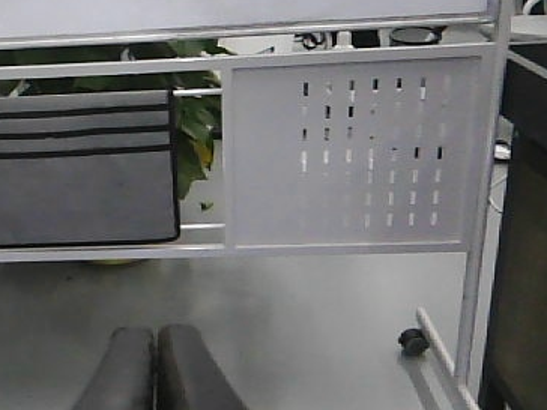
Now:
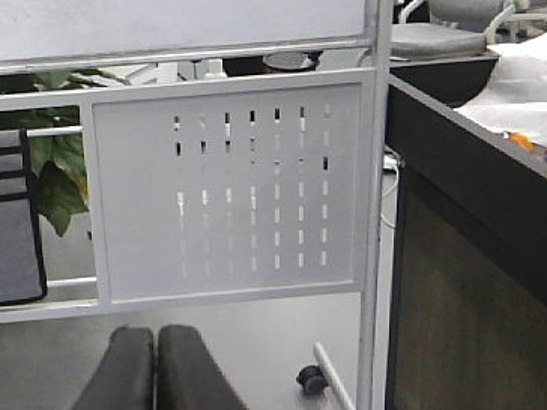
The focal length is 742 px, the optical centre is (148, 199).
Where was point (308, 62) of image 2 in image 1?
[432, 36]
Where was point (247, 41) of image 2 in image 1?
[376, 15]
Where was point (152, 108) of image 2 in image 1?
[285, 74]
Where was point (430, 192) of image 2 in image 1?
[541, 160]
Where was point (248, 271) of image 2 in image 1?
[361, 226]
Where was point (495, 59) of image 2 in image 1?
out of view
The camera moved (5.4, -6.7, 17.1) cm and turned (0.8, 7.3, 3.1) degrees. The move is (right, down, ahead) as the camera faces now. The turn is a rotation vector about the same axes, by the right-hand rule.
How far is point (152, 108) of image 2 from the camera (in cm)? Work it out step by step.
Same point in image 1: (285, 74)
Lens distortion: small
Corrected for the turn = (285, 74) rotated by (-0.8, -7.3, -3.1) degrees = (182, 82)
Shift in x = 182 − 152 = 30 px
Pixels from centre = 182 − 148 = 34 px
Depth = (focal length × move right − pixels from centre × move ahead) / shift = (742 × 5.4 − 34 × 17.1) / 30 = (4006.8 − 581.4) / 30 = 3425.4 / 30 = 114.2 cm
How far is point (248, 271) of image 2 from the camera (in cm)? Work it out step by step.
Same point in image 1: (361, 226)
Lens distortion: small
Corrected for the turn = (361, 226) rotated by (-0.8, -7.3, -3.1) degrees = (263, 227)
Shift in y = 227 − 271 = -44 px
Pixels from centre = 227 − 199 = 28 px
Depth = (focal length × move down − pixels from centre × move ahead) / shift = (742 × (-6.7) − 28 × 17.1) / (-44) = (-4971.4 − 478.8) / (-44) = -5450.2 / (-44) = 123.9 cm
